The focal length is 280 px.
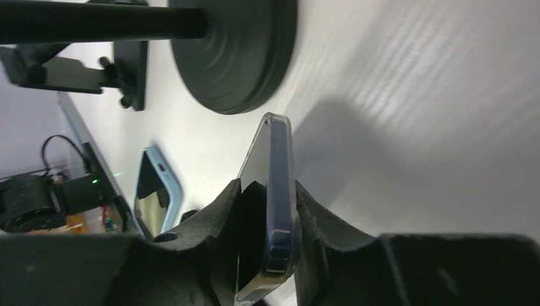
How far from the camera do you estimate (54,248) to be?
0.109 feet

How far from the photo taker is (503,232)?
0.10 meters

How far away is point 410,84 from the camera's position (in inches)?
4.34

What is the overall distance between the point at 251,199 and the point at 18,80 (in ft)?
0.77

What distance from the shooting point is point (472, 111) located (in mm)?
98

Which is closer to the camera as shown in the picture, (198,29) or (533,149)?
(533,149)

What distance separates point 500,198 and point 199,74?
0.561 ft

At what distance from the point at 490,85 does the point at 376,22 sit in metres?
0.05

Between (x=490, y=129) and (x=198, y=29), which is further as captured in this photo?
(x=198, y=29)

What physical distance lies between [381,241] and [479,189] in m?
0.09

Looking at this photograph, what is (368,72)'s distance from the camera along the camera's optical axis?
0.12 meters

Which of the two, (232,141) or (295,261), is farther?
(232,141)

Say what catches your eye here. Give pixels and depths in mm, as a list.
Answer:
- phone (280,191): 97 mm

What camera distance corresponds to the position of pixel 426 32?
0.10 meters

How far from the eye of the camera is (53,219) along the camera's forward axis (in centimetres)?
43.4

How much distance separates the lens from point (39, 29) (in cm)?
10.9

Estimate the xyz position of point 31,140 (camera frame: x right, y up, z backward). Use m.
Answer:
(-0.600, 0.034, -0.690)

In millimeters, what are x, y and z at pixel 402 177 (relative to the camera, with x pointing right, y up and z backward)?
(59, -10, -121)
